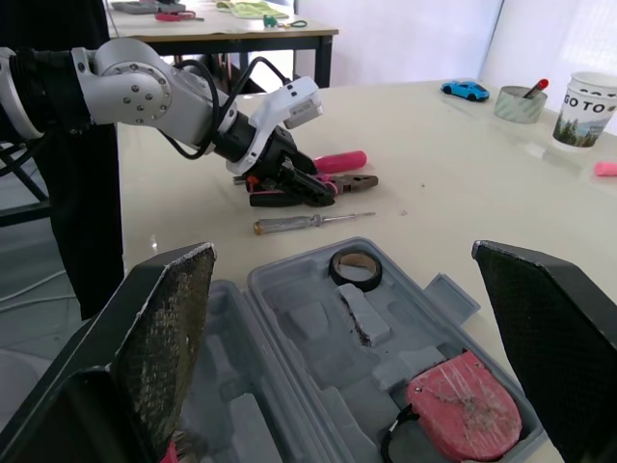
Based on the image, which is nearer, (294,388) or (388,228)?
(294,388)

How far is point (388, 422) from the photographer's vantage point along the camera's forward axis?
0.227 meters

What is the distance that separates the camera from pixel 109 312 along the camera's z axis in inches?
2.47

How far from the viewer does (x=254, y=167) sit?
14.88 inches

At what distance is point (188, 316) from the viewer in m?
0.081

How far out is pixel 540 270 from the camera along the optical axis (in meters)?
0.074

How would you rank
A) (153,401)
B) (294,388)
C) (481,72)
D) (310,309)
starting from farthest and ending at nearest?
1. (481,72)
2. (310,309)
3. (294,388)
4. (153,401)

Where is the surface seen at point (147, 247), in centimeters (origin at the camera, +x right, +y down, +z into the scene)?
(-15.3, 1.1, 35.3)

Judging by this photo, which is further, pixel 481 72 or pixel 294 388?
pixel 481 72

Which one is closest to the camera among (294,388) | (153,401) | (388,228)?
(153,401)

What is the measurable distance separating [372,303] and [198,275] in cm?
23.5

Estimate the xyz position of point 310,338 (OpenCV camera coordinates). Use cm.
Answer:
(0.0, 7.5, 27.8)

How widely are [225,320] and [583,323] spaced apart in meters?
0.256

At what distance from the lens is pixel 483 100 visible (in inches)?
31.33

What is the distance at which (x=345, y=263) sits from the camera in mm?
335

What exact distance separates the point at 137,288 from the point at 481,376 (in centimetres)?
23.6

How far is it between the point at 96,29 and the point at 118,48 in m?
0.583

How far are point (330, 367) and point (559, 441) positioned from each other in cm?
20.0

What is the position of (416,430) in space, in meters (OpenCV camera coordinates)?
(0.063, 0.115, 0.222)

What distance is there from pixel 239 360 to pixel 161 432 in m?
0.203

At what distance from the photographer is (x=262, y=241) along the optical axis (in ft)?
1.229

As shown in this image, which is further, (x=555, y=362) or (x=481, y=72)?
(x=481, y=72)

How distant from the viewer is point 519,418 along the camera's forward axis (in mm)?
218
